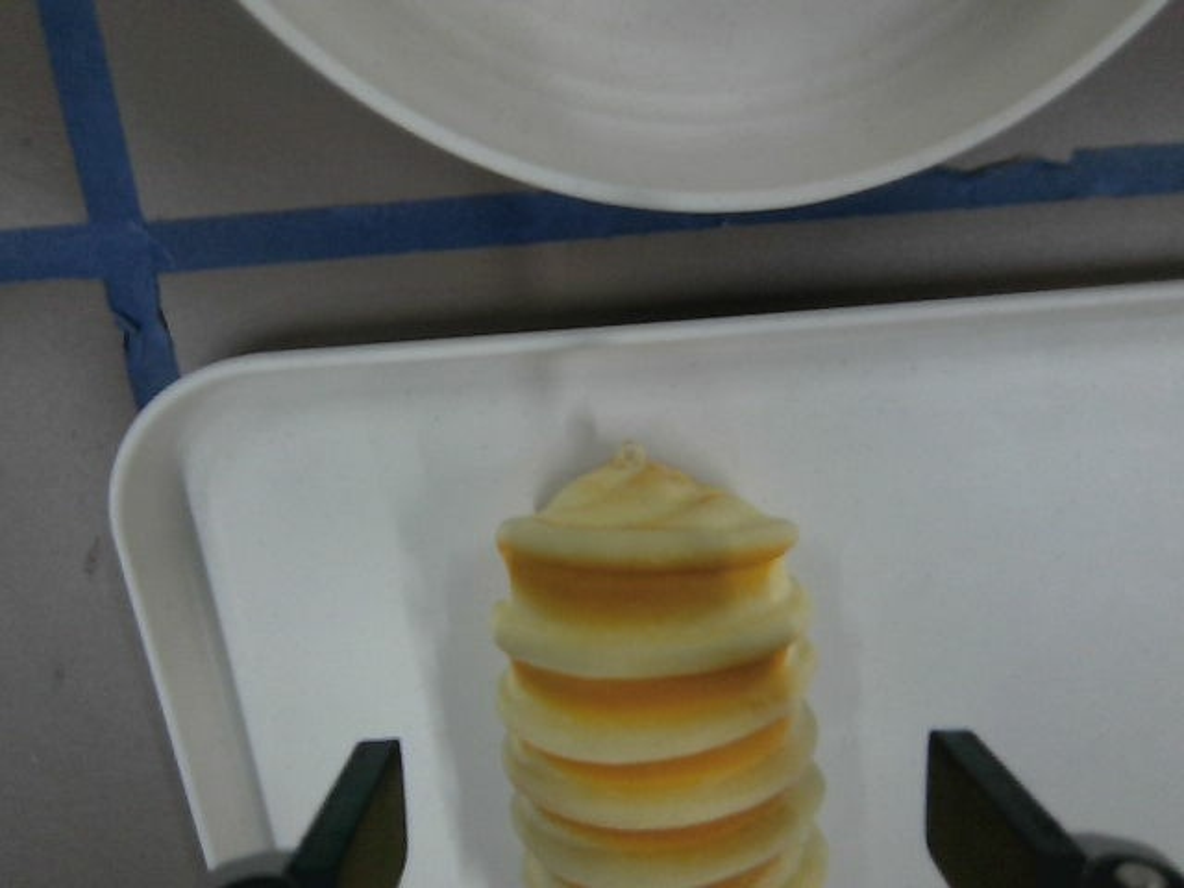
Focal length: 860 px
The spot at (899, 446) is 0.0 inches above the table.
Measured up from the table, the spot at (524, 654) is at 1.4 inches.
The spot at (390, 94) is 1.1 inches above the table.
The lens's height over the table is 6.8 inches.
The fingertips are 1.7 inches off the table.
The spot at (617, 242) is 0.0 inches above the table.
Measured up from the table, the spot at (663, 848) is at 1.8 inches.
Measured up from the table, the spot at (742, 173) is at 0.9 inches.
